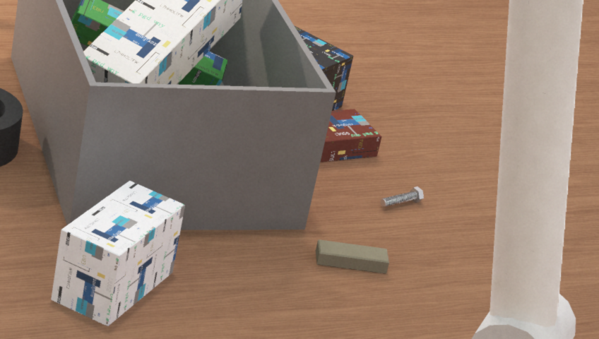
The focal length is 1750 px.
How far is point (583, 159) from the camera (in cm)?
216.1
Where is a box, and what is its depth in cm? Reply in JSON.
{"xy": [116, 252], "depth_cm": 163.4}
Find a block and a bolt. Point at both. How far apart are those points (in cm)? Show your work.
Block: pixel (352, 256), depth ≈ 183.4 cm
Bolt: pixel (402, 198), depth ≈ 197.2 cm
Difference across the image ≈ 8.5 cm
Depth difference = 197.2 - 183.4 = 13.8 cm
Distance = √(difference across the image² + depth difference²) = √(8.5² + 13.8²) = 16.2 cm
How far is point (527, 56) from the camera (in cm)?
138.2
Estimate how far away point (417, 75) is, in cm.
227.8
